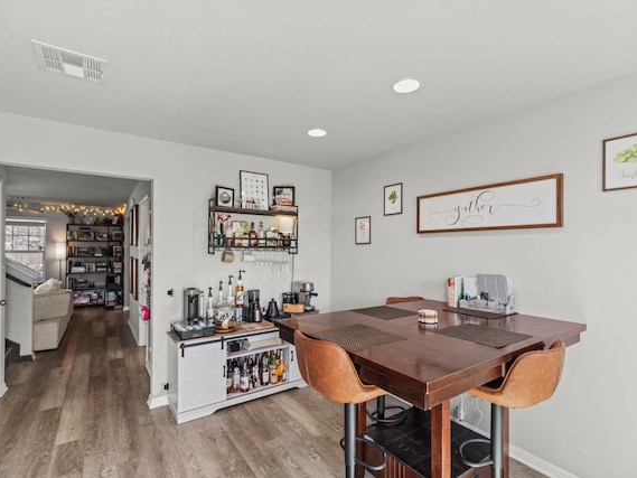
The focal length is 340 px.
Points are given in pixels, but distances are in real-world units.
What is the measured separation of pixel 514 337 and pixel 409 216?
1.63 m

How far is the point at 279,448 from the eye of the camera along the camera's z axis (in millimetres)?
2354

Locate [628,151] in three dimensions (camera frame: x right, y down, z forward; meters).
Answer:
(1.68, -0.47, 1.83)

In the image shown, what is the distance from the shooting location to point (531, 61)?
171cm

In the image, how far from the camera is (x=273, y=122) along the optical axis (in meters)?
2.57

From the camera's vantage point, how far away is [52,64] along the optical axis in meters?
1.74

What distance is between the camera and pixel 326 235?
407cm

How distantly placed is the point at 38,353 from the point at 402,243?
15.9 feet

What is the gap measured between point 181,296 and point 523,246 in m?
2.81

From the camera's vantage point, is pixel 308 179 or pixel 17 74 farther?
pixel 308 179

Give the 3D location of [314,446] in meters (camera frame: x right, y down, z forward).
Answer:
(-0.03, 1.47, 2.38)

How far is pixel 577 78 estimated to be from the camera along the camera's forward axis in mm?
1888

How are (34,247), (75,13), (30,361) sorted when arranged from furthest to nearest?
(34,247) > (30,361) > (75,13)

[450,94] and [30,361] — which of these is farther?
[30,361]

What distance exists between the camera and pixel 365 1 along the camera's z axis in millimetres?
1303

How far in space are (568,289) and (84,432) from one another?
3.50m

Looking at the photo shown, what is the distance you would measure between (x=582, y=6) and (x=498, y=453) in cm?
191

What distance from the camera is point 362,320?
1981 mm

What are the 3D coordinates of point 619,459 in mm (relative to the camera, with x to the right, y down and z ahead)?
(1644, 1205, 1837)

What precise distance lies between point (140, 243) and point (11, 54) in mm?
3380

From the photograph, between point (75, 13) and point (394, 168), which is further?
point (394, 168)

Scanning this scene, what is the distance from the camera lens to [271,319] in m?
3.41

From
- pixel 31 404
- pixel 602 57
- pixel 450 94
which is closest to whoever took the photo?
pixel 602 57
